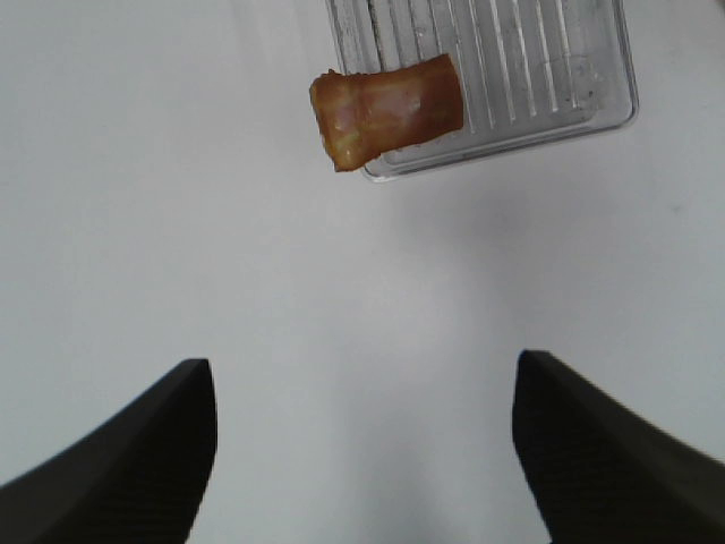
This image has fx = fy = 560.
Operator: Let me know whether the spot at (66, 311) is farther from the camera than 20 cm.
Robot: Yes
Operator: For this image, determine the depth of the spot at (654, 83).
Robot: 30.0 cm
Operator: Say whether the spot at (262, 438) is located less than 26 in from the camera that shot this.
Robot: Yes
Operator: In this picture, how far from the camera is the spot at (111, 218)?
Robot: 35.9 cm
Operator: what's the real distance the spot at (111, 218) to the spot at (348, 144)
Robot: 18.5 cm
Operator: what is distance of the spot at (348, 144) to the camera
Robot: 25.9 cm
